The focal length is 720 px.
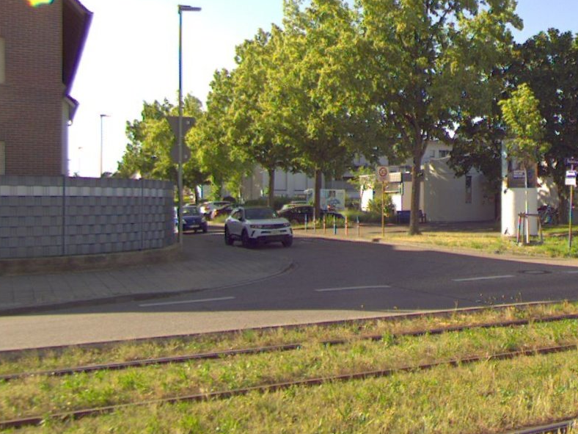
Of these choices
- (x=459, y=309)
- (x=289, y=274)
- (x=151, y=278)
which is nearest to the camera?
(x=459, y=309)

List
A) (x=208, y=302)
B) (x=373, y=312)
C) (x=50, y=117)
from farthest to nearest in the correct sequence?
(x=50, y=117), (x=208, y=302), (x=373, y=312)

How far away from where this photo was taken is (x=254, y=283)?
583 inches

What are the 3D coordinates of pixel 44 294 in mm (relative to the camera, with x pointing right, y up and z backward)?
(-3890, -1214, -12872)

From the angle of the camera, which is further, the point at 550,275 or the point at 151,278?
the point at 151,278

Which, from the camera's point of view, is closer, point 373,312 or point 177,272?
point 373,312

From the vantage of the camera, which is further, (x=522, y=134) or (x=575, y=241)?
(x=522, y=134)

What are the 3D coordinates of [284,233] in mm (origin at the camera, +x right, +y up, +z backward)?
(-90, -591, -27770)

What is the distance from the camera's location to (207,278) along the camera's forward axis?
15394 millimetres

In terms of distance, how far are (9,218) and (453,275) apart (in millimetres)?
9048

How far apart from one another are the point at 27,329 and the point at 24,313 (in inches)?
80.0

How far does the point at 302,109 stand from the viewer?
39.2 m

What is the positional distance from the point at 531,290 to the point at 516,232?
12309 mm

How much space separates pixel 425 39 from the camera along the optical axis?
3019 centimetres

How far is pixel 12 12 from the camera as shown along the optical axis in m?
21.3

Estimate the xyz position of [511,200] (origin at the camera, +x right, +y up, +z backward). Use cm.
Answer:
(834, 58, -2613)

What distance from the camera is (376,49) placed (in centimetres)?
2785

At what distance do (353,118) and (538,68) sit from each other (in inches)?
505

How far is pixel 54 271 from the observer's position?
15990mm

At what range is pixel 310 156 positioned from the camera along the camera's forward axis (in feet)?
149

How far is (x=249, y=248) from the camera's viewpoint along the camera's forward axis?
24162 millimetres

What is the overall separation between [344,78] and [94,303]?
16672 millimetres

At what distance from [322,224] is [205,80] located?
16.9 meters
